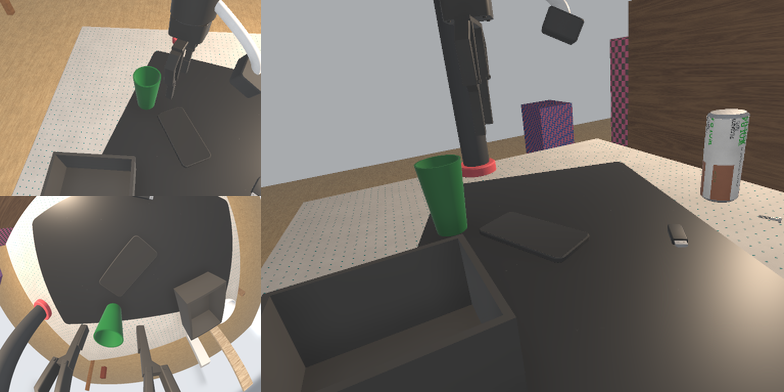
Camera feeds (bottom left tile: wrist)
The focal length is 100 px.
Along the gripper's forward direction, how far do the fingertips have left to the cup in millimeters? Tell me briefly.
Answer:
About 61 millimeters along the axis.
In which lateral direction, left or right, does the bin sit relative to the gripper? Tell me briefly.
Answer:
Hmm, right.
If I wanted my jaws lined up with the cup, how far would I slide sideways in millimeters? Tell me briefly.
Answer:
That's 16 millimeters to the left.
